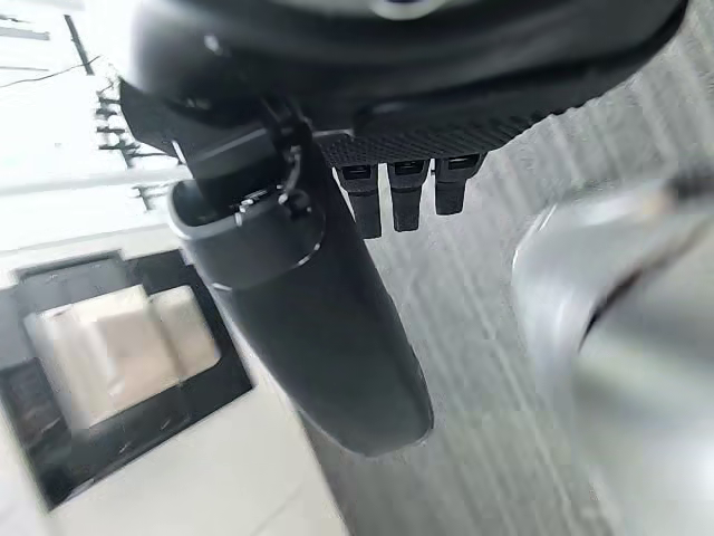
the spot at column 688, row 298 vs the spot at column 671, row 486 nearer ... the spot at column 671, row 486
extra camera distance the spot at column 430, row 256 compared to the spot at column 383, row 431 ... 73.6 cm
d(the spot at column 688, row 298, the spot at column 415, row 379) ... 9.6 cm
nearer of the spot at column 415, row 379 and the spot at column 534, row 429 ... the spot at column 415, row 379
measured depth of the spot at column 334, row 420 ... 8.5 cm
